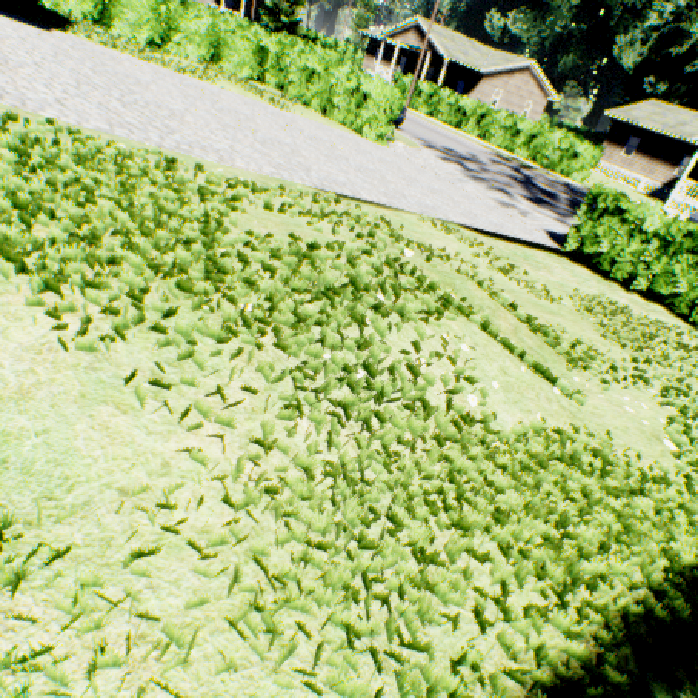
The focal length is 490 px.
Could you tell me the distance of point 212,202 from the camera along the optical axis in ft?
15.1

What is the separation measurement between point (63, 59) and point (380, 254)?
9.22m

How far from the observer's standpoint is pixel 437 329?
3.84 metres

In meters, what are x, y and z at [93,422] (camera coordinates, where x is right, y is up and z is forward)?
(-1.10, -0.32, 2.15)

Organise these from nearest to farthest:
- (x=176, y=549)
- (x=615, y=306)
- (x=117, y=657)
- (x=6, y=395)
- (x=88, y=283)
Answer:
(x=117, y=657)
(x=176, y=549)
(x=6, y=395)
(x=88, y=283)
(x=615, y=306)

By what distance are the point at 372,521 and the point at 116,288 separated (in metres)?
1.84

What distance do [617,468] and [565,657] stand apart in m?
1.90

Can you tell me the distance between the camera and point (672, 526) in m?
3.13

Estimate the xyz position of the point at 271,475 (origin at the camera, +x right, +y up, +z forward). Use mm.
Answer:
(-374, -621, 2376)

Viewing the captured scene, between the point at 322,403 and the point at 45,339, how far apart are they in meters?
1.37

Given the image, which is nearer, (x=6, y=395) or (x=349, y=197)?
(x=6, y=395)

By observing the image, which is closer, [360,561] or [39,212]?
[360,561]

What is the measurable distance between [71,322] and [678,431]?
535 centimetres

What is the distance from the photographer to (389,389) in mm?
3060

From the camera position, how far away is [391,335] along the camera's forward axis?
352 cm

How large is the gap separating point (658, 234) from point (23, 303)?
12.5 meters

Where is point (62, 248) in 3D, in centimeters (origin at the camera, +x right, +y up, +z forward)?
(-151, 52, 270)

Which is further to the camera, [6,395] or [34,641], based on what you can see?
[6,395]

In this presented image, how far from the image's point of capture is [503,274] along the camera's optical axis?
324 inches

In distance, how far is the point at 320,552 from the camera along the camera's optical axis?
79.6 inches

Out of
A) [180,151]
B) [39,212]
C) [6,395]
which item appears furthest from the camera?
[180,151]

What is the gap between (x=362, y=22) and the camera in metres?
78.3

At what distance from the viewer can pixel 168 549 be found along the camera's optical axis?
195 centimetres
